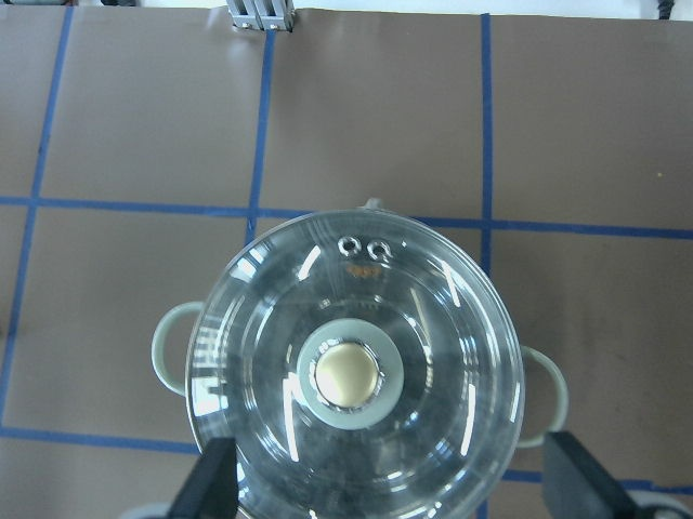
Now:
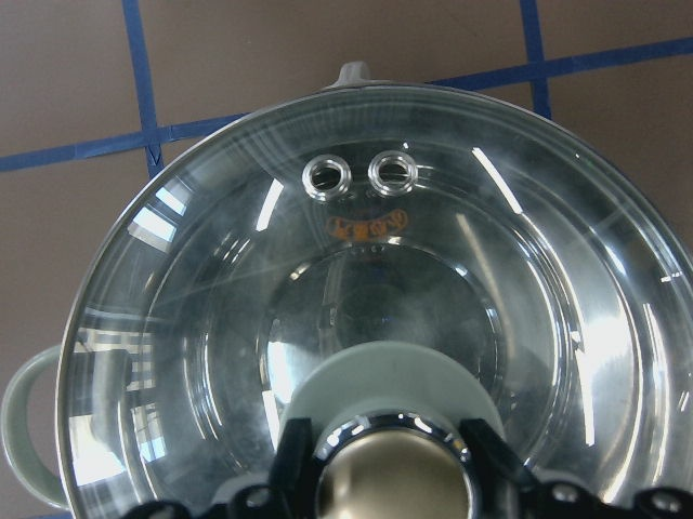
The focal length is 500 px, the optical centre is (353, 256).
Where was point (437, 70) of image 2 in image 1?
[428, 211]
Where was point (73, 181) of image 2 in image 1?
[199, 226]
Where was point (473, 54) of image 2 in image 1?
[450, 207]
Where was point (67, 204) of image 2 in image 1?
[191, 239]
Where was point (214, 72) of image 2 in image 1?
[299, 185]
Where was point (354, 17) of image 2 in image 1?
[386, 172]
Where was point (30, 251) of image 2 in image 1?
[160, 261]
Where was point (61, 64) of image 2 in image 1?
[212, 160]
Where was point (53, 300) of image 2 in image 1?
[164, 294]
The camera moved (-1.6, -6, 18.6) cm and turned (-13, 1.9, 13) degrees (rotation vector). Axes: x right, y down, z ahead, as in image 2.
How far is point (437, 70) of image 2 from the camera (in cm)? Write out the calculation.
Match in image 1: (428, 211)
Lens distortion: small
With the camera's turn undone = (428, 211) rotated by (13, -1.9, -13) degrees = (389, 79)
Shift in x = 389 - 437 = -48 px
Pixels from centre = 389 - 353 = 36 px
Depth = (focal length · move right - pixels from centre · move ahead) / shift = (500 · (-1.6) - 36 · 18.6) / (-48) = (-800 - 669.6) / (-48) = -1469.6 / (-48) = 30.6 cm
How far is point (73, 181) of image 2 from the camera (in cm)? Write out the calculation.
Match in image 1: (199, 226)
Lens distortion: small
With the camera's turn undone = (199, 226) rotated by (13, -1.9, -13) degrees = (159, 148)
Shift in x = 159 - 73 = 86 px
Pixels from centre = 159 - 353 = -194 px
Depth = (focal length · move right - pixels from centre · move ahead) / shift = (500 · (-1.6) - (-194) · 18.6) / 86 = (-800 - (-3608.4)) / 86 = 2808.4 / 86 = 32.7 cm
